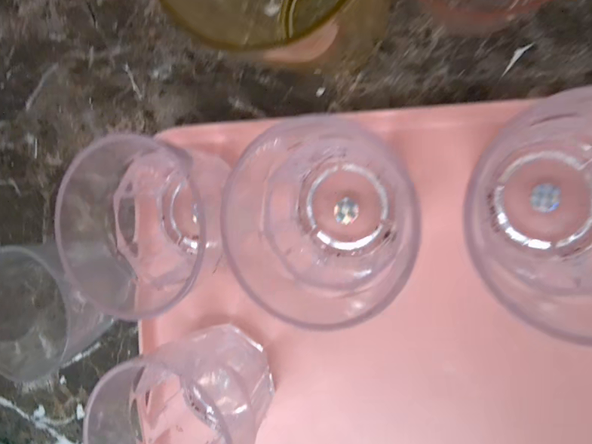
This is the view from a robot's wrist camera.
Which object, the spot at pixel column 457, row 28 or the spot at pixel column 76, row 363, has more distance to the camera?
1. the spot at pixel column 76, row 363
2. the spot at pixel column 457, row 28
-> 1
Can you tell how far the spot at pixel column 306, row 355 is from the camera?
1. 0.16 m
2. 0.31 m
-> 2
Find the distance between the spot at pixel column 427, row 390 and the camera.
1. 0.30 m
2. 0.18 m
-> 1
Camera distance of the spot at pixel column 515, row 201?
1. 0.15 m
2. 0.49 m
3. 0.28 m
4. 0.87 m
-> 3
